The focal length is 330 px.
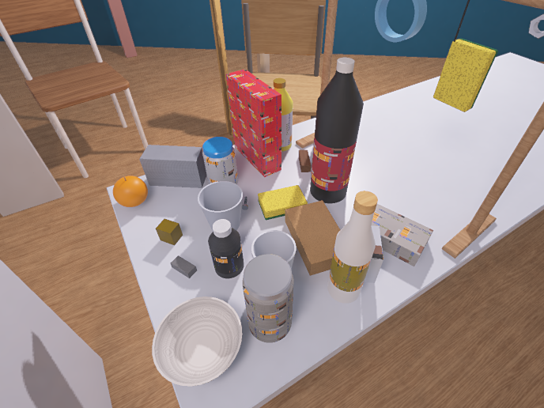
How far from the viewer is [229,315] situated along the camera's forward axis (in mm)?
538

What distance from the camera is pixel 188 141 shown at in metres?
2.20

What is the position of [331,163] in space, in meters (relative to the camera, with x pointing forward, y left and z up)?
(0.666, -0.123, 0.084)

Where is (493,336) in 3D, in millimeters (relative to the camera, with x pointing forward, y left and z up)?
(1253, -857, -512)

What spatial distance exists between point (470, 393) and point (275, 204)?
1022mm

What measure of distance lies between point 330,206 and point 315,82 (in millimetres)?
1246

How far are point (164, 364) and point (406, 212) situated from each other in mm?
557

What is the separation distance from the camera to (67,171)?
2.00 metres

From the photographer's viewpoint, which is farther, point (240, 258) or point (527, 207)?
point (527, 207)

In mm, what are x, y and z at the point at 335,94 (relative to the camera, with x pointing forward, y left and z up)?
(577, -114, 197)

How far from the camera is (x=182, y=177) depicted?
30.49 inches

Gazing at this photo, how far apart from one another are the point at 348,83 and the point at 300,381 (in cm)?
103.0

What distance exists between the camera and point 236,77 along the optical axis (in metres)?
0.74

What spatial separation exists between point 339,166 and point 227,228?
0.899ft

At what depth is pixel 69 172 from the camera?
6.546ft

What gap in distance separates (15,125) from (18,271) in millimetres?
657

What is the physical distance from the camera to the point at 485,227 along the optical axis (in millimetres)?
675

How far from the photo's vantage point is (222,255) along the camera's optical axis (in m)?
0.57

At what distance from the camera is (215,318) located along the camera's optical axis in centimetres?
55.2
